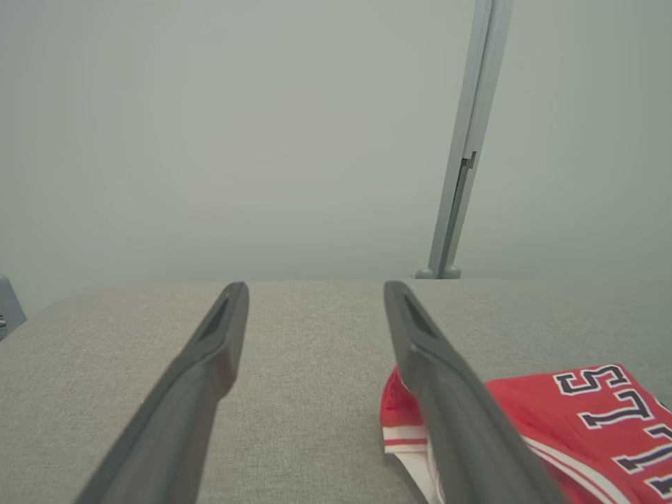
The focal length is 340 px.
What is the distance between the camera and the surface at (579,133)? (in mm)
725 mm
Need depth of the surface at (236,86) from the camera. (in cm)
61.5 cm
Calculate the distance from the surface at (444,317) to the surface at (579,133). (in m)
0.604 m
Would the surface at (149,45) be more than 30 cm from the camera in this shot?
yes
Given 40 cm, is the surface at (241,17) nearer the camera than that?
no
